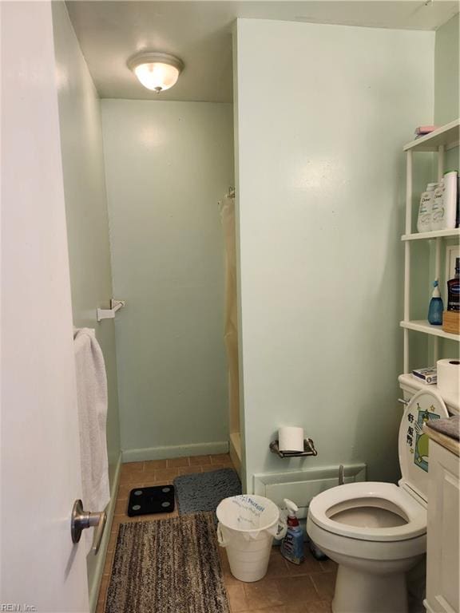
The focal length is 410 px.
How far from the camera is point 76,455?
0.84 meters

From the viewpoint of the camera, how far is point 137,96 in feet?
8.82

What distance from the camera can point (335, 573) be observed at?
6.25ft

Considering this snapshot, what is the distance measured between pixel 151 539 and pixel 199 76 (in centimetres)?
261

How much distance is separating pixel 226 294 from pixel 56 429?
6.89ft

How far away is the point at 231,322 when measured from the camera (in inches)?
108

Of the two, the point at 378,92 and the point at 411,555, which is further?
the point at 378,92

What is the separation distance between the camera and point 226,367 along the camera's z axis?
10.1 feet

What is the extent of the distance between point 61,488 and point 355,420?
178 centimetres

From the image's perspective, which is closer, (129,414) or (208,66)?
(208,66)

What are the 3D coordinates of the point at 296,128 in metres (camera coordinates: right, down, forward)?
(0.32, -0.85, 1.96)

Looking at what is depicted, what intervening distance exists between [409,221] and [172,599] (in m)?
2.01

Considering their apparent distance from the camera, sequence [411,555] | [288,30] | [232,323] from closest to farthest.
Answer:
[411,555] → [288,30] → [232,323]

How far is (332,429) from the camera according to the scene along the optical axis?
2.13 m

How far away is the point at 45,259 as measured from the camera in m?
0.65

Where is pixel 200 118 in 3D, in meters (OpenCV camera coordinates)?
(-0.21, -1.31, 2.85)

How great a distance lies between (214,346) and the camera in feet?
9.99

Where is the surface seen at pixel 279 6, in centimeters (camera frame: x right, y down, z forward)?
(22, -130, 177)

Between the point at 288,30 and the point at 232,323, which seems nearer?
the point at 288,30

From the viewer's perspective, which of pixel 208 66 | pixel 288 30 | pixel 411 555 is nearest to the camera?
pixel 411 555

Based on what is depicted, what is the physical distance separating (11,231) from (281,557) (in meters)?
2.09

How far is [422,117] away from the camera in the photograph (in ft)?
6.77

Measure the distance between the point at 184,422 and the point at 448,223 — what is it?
220 centimetres
